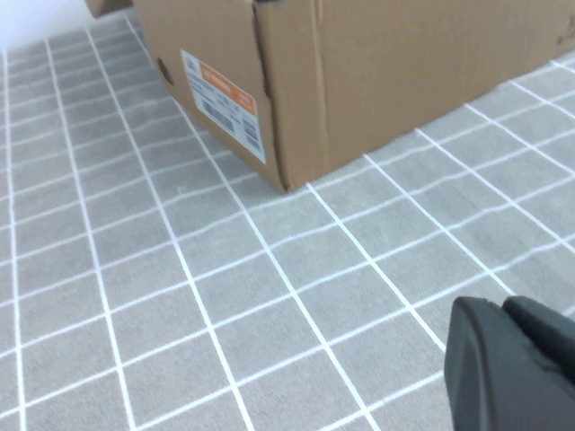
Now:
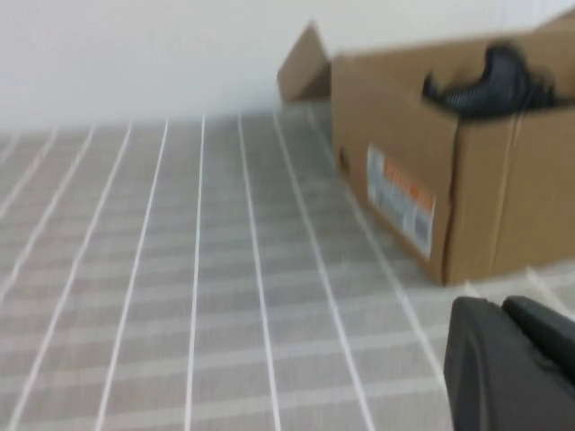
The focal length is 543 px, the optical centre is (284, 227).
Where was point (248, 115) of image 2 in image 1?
[57, 35]
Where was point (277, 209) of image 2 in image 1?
[101, 141]
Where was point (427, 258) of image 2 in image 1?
[263, 166]
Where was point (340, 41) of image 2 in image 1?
out of view
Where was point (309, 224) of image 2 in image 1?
[139, 151]
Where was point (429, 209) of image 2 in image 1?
[252, 113]
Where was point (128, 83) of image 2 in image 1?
out of view
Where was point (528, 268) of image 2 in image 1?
[366, 156]
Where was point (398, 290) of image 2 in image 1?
[240, 206]
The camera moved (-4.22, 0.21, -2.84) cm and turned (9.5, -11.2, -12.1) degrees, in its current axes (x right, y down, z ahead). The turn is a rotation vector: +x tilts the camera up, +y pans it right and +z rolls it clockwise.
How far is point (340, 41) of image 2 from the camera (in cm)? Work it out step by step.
Match in image 1: out of view, so can't triangulate
Depth ≈ 70.7 cm
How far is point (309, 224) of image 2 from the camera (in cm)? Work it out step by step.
Match in image 1: (139, 151)
Lens distortion: small
Without the rotation = (139, 151) rotated by (-9.5, 11.2, 12.1) degrees = (258, 226)
Disparity in x = 258 - 309 = -51 px
Pixels from centre = 258 - 284 = -26 px
Depth = (focal length × move right - pixels from centre × move ahead) / disparity = (543 × (-4.22) - (-26) × (-2.84)) / (-51) = (-2291.46 - 73.84) / (-51) = -2365.3 / (-51) = 46.4 cm
